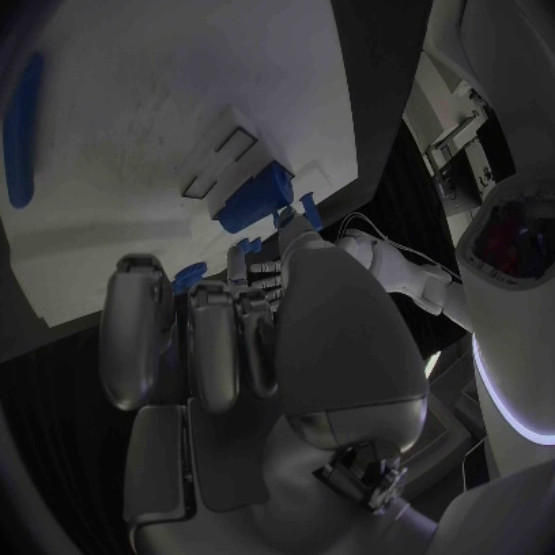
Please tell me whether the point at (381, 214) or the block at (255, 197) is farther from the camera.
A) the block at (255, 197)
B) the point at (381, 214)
B
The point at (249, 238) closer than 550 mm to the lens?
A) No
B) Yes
B
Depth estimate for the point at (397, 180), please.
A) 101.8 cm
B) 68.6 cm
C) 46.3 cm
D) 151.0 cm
A
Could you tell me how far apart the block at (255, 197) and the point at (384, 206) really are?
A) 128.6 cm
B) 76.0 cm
A
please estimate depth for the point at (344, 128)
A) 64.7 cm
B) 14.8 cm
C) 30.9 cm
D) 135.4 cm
B
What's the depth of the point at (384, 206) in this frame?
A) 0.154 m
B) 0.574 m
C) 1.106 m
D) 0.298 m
C
